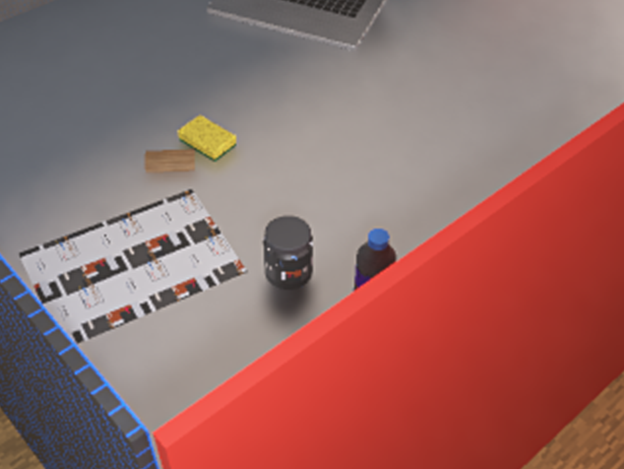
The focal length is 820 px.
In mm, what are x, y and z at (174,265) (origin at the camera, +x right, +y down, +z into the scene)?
(-217, 49, 1302)

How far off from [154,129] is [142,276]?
347mm

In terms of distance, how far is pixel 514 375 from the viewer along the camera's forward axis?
1.409 meters

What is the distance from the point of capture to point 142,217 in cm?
136.9

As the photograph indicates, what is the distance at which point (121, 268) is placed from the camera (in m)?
1.295

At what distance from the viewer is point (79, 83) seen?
5.248 feet

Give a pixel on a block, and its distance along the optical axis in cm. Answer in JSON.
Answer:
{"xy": [170, 160], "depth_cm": 143.5}

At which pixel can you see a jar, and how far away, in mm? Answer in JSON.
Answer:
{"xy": [288, 253], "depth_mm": 1205}

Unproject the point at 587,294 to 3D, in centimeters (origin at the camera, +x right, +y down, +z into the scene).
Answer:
(48.4, 10.6, 142.3)

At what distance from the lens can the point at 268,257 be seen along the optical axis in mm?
1227

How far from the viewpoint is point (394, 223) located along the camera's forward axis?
1.368 meters

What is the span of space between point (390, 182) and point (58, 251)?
56.5 cm

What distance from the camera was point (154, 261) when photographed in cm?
130.7

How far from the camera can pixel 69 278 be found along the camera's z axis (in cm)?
128.1
